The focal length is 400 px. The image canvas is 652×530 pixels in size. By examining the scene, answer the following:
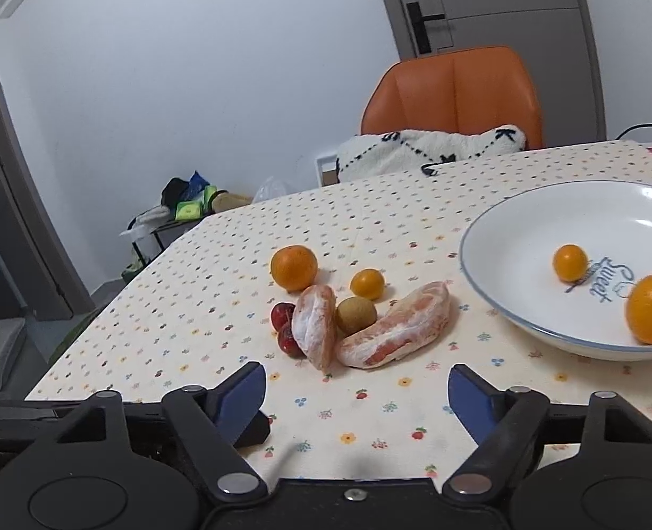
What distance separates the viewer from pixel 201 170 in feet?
6.554

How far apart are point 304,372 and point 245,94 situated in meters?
1.777

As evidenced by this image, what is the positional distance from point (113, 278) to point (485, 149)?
2.612 metres

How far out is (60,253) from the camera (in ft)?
7.658

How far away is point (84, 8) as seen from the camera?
1.614m

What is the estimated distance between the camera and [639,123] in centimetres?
105.7

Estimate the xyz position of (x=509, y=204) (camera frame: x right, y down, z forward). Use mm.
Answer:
(144, -48, 288)

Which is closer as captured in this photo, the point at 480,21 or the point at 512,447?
the point at 512,447

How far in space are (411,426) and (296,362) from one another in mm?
99

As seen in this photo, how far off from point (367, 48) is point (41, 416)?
5.695ft

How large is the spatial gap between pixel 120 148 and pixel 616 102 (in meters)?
2.521

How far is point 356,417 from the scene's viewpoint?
205 mm

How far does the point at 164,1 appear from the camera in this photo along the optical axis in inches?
61.23

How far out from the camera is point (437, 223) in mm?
380

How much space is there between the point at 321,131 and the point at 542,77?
40.59 inches

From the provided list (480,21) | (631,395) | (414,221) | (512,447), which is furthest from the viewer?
(480,21)

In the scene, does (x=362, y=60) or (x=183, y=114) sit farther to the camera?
(x=183, y=114)

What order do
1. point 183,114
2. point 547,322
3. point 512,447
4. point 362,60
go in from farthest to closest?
point 183,114, point 362,60, point 547,322, point 512,447

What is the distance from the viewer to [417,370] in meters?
0.221

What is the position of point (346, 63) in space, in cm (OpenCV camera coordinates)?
(7.8, -88.3, 158.3)

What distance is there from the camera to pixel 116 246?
2.416 m

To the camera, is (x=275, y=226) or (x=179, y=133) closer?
(x=275, y=226)

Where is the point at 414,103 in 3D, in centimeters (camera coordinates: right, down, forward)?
(22.2, -41.7, 94.9)
